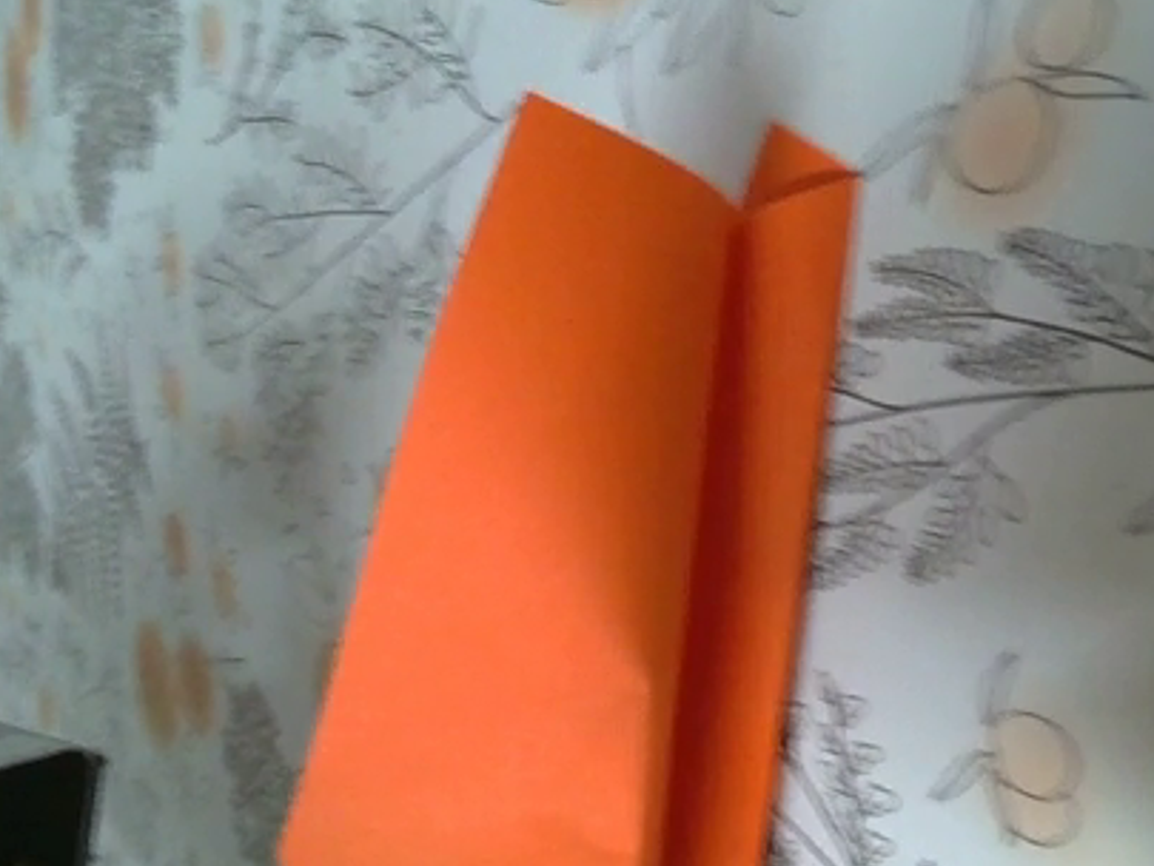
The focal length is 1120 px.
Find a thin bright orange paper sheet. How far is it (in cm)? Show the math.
Pixel: (557, 696)
Edge pixels: (354, 603), (788, 681)
Apparent size = √((788 - 354)² + (681 - 603)²) = 441 px
True size ≈ 5.1 cm
Depth = focal length · true size / apparent size = 1120 · 5.1 / 441 = 13.0 cm
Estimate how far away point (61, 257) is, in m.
0.38
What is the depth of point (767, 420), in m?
0.13
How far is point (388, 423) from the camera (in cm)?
20.8
